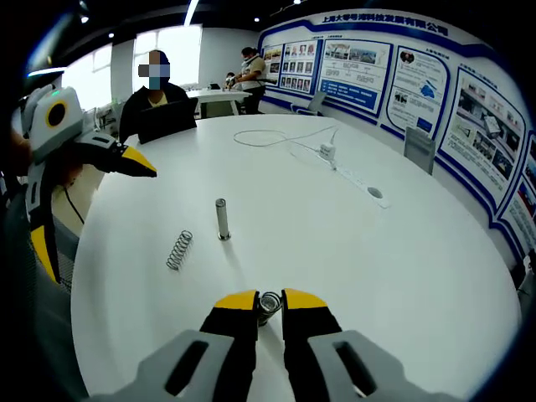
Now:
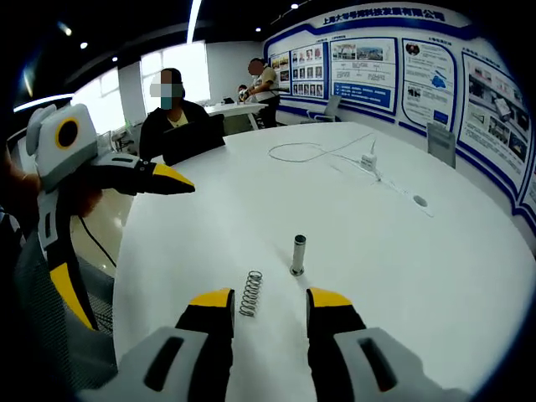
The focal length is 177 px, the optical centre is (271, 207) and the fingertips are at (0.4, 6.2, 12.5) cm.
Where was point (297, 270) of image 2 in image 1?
[224, 235]
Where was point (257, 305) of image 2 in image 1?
[183, 261]
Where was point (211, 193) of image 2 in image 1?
[175, 171]
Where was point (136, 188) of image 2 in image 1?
[108, 167]
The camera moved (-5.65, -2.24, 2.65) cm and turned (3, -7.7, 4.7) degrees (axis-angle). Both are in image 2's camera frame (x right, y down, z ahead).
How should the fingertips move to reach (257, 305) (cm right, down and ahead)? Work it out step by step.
Match in image 1: (183, 261)
Lens distortion: too large to triangulate
Estimated depth ≈ 16.8 cm
Right of the camera ≈ -1.4 cm
Down from the camera ≈ 10.5 cm
From the fingertips = (right, down, depth) − fingertips = (-1.4, 10.5, 16.8) − (0.4, 6.2, 12.5) = (-1.8, 4.3, 4.3) cm
Between the fingers? no
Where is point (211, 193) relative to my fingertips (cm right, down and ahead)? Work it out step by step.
Match in image 1: (175, 171)
Lens distortion: too large to triangulate
Estimated depth ≈ 34.5 cm
Right of the camera ≈ -12.1 cm
Down from the camera ≈ -2.7 cm
From the fingertips = (right, down, depth) − fingertips = (-12.1, -2.7, 34.5) − (0.4, 6.2, 12.5) = (-12.5, -8.9, 22.0) cm
Between the fingers? no
